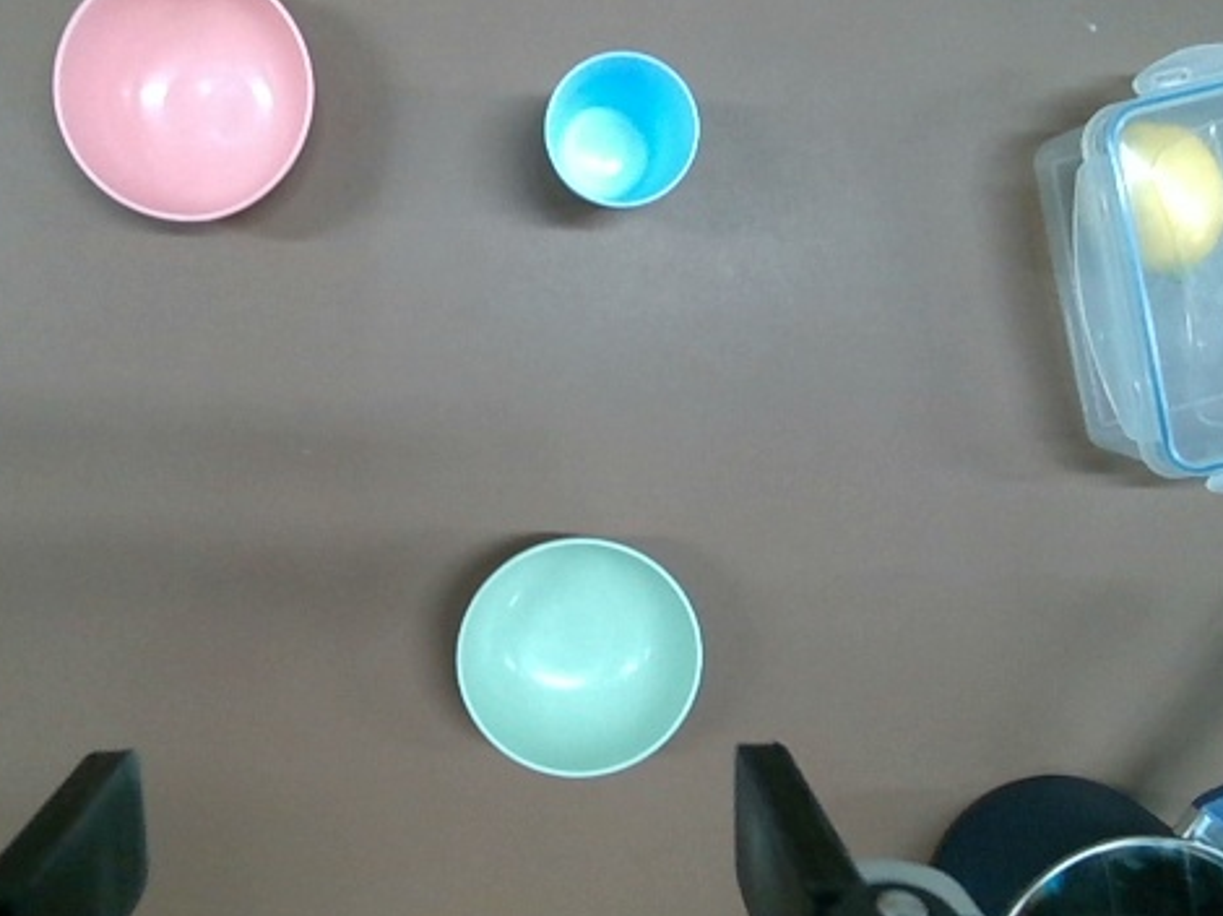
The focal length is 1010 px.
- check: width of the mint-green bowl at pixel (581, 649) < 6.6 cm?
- no
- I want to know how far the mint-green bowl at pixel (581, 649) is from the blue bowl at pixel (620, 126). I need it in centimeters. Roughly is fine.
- The distance is about 30 cm.
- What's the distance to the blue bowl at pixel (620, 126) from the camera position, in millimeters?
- The blue bowl at pixel (620, 126) sits about 556 mm away.
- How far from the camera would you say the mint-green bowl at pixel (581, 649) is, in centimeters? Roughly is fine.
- The mint-green bowl at pixel (581, 649) sits about 59 cm away.
